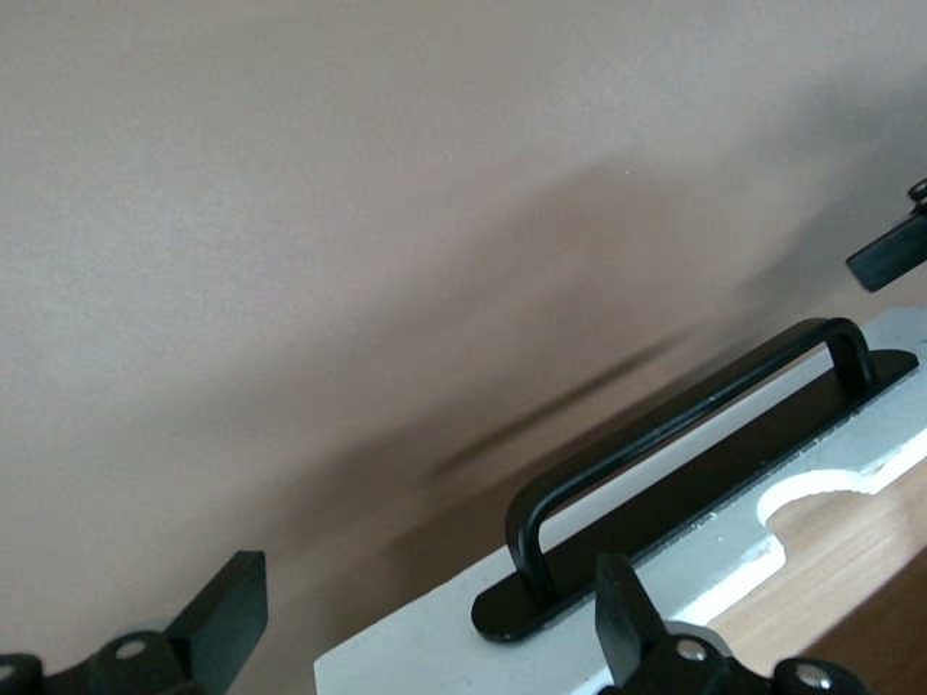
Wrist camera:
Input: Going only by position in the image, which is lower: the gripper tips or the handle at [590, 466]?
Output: the gripper tips
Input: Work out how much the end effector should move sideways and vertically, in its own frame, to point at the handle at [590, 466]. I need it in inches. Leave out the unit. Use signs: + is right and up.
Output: +2.1, +0.8
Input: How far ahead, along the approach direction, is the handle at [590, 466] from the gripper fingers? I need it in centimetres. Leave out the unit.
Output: 3.1
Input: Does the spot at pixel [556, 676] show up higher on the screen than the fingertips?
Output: no
